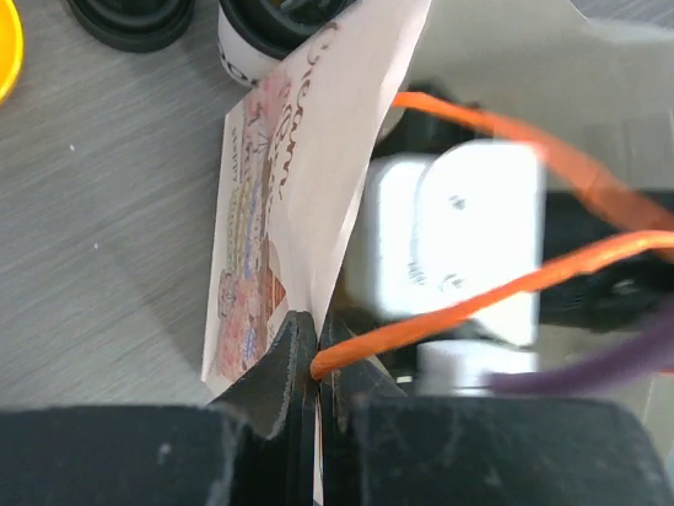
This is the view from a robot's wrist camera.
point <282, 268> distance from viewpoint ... 172 mm
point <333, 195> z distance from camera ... 138 mm
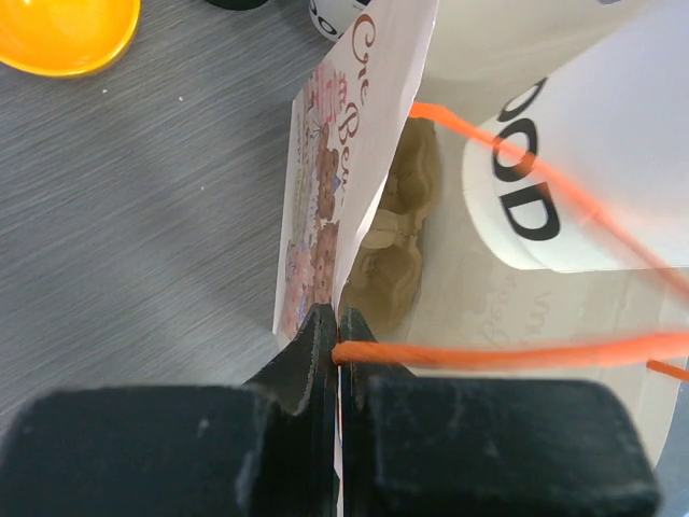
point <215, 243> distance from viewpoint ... 365 mm
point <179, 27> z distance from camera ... 334 mm
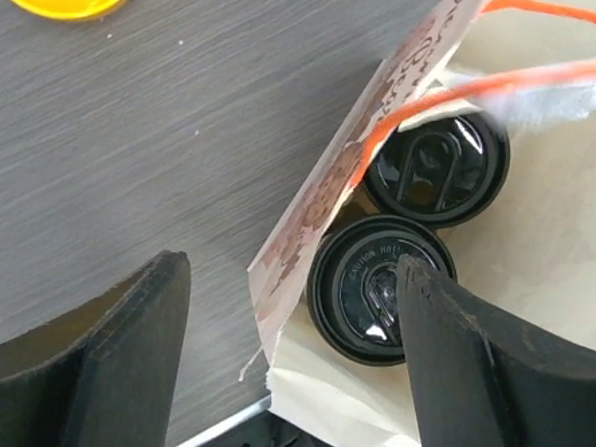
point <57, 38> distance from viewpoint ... 407 mm
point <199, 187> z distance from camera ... 424 mm
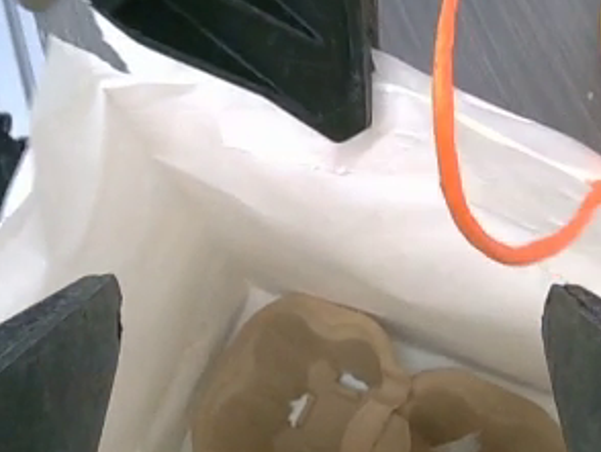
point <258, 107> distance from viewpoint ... 236 mm
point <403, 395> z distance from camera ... 382 mm
